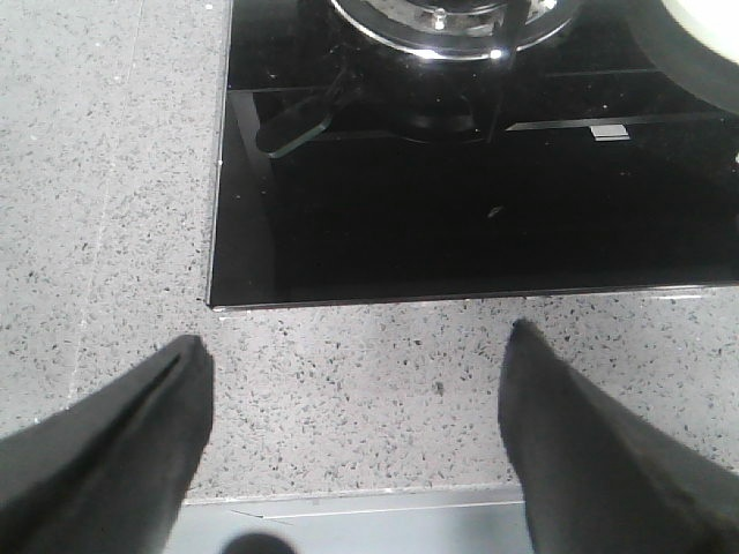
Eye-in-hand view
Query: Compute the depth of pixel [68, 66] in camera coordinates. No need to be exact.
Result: 0.36 m
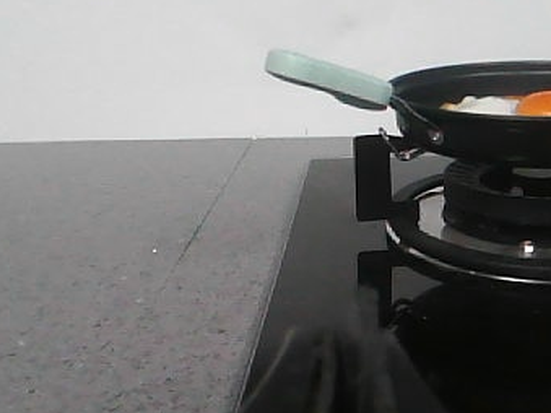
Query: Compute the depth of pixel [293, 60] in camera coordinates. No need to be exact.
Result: 0.35 m
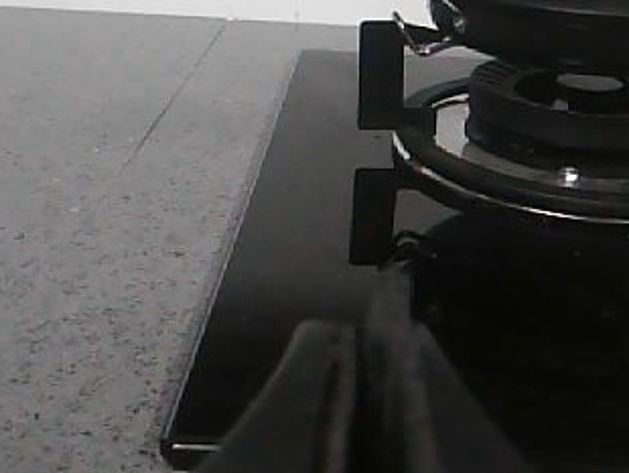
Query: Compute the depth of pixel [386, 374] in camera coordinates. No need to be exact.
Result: 0.11 m
